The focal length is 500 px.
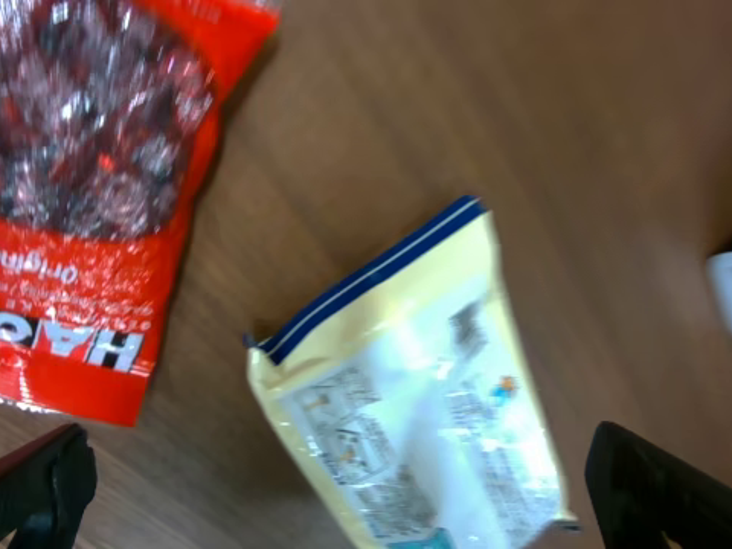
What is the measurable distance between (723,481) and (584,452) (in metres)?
0.159

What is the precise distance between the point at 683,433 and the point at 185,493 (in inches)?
13.34

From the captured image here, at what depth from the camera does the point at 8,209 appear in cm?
14.8

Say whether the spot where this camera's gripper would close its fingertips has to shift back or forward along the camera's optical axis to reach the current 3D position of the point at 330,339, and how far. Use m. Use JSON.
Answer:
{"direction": "forward", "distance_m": 0.109}

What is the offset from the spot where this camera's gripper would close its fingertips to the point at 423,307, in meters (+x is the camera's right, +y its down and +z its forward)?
(0.030, -0.020, 0.117)

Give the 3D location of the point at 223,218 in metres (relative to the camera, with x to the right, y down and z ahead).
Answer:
(-0.060, -0.023, 0.204)

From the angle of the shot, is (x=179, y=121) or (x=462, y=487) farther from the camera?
(x=462, y=487)

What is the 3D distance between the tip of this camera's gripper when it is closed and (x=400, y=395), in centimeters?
13.1

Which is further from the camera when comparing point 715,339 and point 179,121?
point 715,339

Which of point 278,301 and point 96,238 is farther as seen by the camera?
point 278,301

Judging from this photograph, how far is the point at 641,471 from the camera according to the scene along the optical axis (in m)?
0.080

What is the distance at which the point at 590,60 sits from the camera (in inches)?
9.73

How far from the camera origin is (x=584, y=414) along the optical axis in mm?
318

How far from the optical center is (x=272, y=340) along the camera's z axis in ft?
0.709

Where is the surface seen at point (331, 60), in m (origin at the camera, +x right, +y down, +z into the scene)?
(-0.014, -0.088, 0.202)

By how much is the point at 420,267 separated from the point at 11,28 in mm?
161

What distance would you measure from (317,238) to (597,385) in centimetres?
20.8

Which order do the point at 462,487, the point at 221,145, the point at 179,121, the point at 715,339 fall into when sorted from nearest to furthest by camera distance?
the point at 179,121, the point at 221,145, the point at 462,487, the point at 715,339

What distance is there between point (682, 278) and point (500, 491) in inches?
6.93

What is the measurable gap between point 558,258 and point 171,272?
200 mm

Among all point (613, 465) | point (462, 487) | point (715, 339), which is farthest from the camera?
point (715, 339)

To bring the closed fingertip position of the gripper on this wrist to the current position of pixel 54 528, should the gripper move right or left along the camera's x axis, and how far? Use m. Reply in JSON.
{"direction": "left", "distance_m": 0.048}

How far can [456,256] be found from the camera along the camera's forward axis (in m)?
0.219

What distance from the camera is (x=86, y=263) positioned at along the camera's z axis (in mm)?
165

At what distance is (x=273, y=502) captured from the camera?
0.253 metres

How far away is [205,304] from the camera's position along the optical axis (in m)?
0.211

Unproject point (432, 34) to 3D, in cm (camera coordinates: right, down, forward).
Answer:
(2.8, -10.4, 21.5)
